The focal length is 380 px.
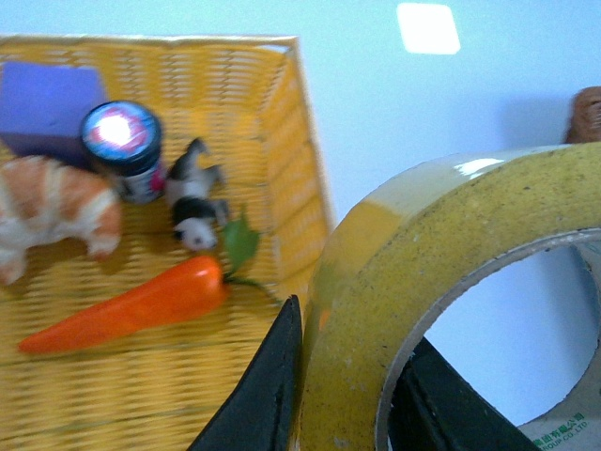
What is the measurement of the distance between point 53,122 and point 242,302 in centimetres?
17.5

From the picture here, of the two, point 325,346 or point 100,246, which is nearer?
point 325,346

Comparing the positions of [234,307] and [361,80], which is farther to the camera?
[361,80]

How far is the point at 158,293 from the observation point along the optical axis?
0.246m

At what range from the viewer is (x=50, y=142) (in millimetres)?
240

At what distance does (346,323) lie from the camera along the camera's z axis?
6.7 cm

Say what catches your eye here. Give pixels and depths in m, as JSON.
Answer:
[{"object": "tape", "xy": [441, 272], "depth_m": 0.065}, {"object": "small black-and-white toy", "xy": [193, 203], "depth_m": 0.269}, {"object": "purple block", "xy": [47, 102], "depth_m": 0.241}, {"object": "dark jar", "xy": [122, 145], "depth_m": 0.224}]

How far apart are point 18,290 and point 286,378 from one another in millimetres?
273

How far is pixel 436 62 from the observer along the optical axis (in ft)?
1.387

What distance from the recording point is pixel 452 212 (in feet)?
0.207

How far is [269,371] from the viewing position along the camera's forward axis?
0.070m

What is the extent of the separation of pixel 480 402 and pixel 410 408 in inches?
0.51

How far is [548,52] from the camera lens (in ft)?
1.510

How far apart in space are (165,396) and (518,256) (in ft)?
0.845

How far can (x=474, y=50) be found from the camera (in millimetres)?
440

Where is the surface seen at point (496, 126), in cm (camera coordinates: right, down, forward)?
(21.3, -11.3, 40.4)

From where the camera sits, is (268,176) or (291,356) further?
(268,176)

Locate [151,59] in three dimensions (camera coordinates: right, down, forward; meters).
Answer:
(-0.113, -0.130, 0.282)
